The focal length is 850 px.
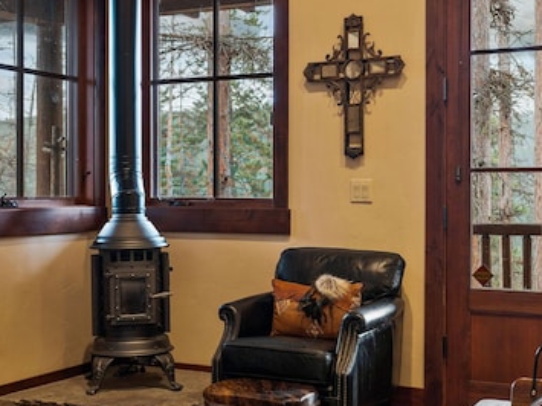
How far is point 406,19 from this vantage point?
4.36 m

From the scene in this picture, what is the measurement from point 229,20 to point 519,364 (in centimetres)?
247

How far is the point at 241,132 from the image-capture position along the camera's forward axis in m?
4.89

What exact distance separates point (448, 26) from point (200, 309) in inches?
81.6

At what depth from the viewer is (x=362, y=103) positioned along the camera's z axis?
14.6 feet

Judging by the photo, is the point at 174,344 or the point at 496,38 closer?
the point at 496,38

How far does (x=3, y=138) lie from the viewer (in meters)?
4.49

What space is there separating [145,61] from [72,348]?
174 centimetres

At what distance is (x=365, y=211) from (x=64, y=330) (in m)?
1.83

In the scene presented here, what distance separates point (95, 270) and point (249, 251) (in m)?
0.86

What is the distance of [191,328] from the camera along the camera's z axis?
494 centimetres

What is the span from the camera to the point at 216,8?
497 centimetres

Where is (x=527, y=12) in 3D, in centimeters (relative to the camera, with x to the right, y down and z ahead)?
(125, -93, 417)

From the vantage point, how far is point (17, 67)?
4.54 m

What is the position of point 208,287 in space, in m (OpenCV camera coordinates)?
(-0.36, 0.48, 4.88)

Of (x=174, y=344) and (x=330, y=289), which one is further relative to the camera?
(x=174, y=344)

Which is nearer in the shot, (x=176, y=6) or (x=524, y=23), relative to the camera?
(x=524, y=23)

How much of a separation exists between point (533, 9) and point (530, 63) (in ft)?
0.85

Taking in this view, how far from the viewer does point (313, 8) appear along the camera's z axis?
4.59 meters

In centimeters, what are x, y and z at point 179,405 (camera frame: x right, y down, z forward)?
(-45, 98, 417)

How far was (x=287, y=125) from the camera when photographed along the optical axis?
4.66 meters
